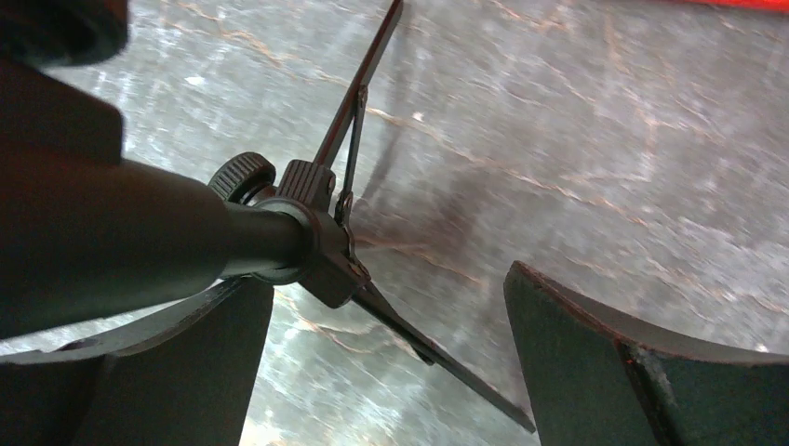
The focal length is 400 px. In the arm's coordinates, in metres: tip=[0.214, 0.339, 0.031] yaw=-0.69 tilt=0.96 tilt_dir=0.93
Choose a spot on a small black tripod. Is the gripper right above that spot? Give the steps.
Small black tripod: pixel (312, 232)
Where the gripper would land: (392, 267)
Error right in the picture ≈ -0.018 m
Error up in the picture ≈ 0.011 m
Picture right, in the arm's axes = (cos(yaw), sin(yaw)) = (cos(-0.69), sin(-0.69)) = (0.771, -0.637)
Picture up, in the arm's axes = (-sin(yaw), cos(yaw)) = (0.637, 0.771)
Move = error right × picture right + error up × picture up = -0.018 × (0.771, -0.637) + 0.011 × (0.637, 0.771) = (-0.007, 0.020) m
New position = tip + move = (0.214, 0.339) + (-0.007, 0.020) = (0.207, 0.359) m
Distance to move = √((-0.007)² + 0.020²) = 0.021 m
Lined up (within 0.02 m)? 0.021 ≥ 0.02, so no
